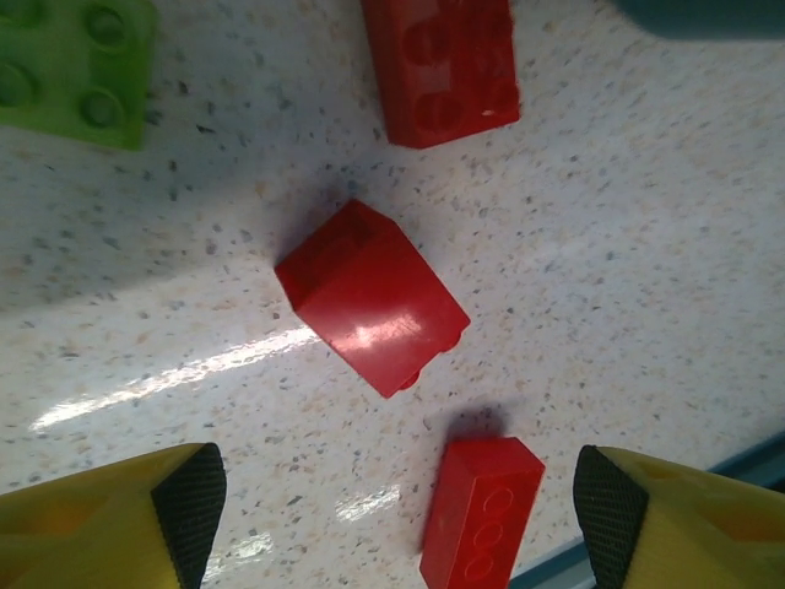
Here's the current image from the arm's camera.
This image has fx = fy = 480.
**Question:** If you faced the camera, which of your ears, right or left, would be nearer to the green brick at column 75, row 55?
**Answer:** right

**Question:** Counting items across the picture from one side, which side, right or left, should you count from for the red lego at column 443, row 52 to be counted after the green brick at column 75, row 55?
**Answer:** left

**Question:** Turn the image a quarter turn counterclockwise. Which of the red lego at column 443, row 52 or the red plastic brick at column 358, row 282 would then be further right?
**Answer:** the red plastic brick

